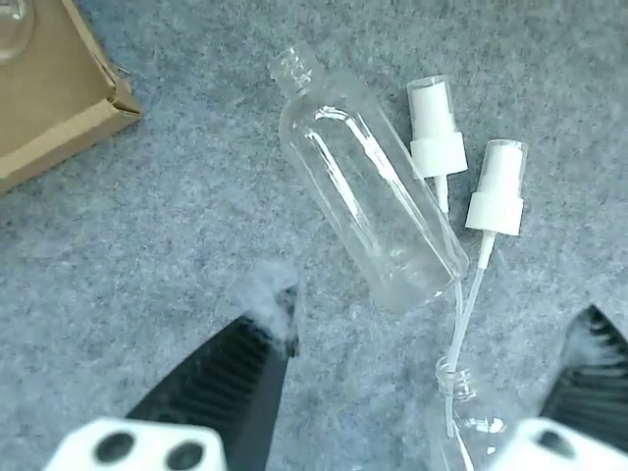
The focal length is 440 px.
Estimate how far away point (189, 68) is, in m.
0.185
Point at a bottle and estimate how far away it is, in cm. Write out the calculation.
Position in the image: (365, 190)
Opposite edges: (285, 49), (433, 298)
Span in pixels = sqrt((433 - 285)^2 + (298 - 49)^2) = 290 px
Actual span ≈ 13.4 cm
Distance = focal length * actual span / span in pixels = 440 * 13.4 / 290 = 20.3 cm
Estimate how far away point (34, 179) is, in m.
0.184
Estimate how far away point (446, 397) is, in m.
0.229
